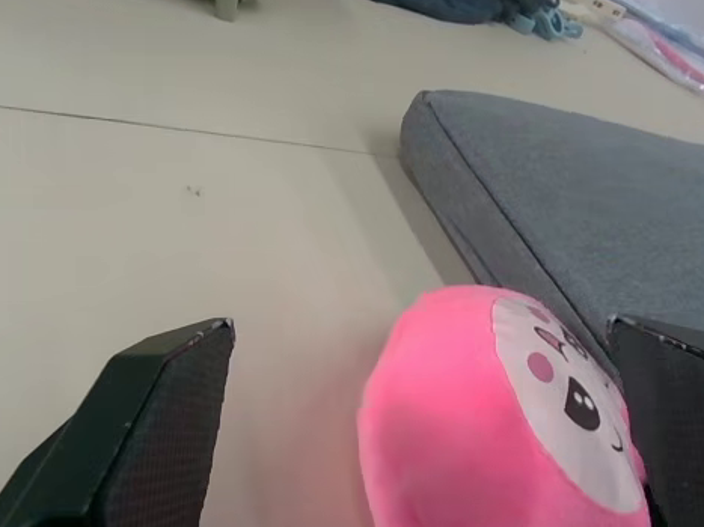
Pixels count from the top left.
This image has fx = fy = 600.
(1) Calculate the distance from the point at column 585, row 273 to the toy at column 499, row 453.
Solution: 122mm
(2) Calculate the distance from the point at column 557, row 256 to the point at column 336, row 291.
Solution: 83mm
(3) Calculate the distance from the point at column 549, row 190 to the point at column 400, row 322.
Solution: 130mm
